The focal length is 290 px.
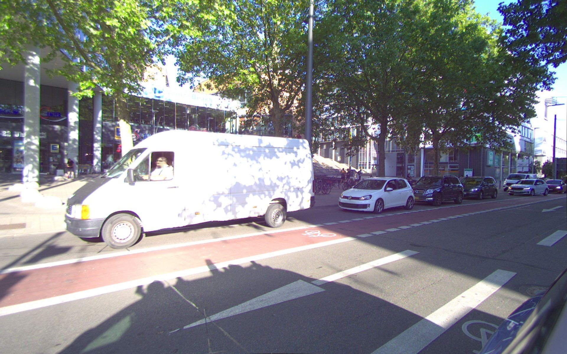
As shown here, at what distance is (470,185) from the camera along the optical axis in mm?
20735

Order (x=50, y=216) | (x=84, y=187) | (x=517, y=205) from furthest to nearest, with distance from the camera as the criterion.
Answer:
(x=517, y=205) → (x=50, y=216) → (x=84, y=187)

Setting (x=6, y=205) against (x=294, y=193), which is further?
(x=6, y=205)

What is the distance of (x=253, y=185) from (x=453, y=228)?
5.78 m

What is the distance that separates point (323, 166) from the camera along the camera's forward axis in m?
67.3

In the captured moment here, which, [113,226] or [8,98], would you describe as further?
[8,98]

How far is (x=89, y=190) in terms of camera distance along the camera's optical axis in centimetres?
574

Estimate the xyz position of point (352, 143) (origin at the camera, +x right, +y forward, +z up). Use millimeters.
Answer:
(8118, 32823, 3216)

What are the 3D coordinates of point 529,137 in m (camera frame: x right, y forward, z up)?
(59.00, 69.26, 8.33)

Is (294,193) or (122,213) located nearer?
(122,213)

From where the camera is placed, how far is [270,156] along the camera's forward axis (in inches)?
328

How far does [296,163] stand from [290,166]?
11.1 inches

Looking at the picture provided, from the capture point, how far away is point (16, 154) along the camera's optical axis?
27731 millimetres

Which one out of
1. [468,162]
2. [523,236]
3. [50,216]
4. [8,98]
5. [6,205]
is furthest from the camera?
[468,162]

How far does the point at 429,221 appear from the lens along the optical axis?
9.58m

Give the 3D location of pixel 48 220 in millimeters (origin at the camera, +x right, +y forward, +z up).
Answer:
(-6459, 8179, -1256)

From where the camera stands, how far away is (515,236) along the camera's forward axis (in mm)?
7316

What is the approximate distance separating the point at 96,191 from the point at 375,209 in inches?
376

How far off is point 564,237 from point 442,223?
2.78 metres

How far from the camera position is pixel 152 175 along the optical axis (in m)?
6.39

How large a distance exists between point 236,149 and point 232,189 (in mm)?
1010

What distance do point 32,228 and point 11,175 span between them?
2509 centimetres

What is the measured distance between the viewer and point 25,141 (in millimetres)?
19712
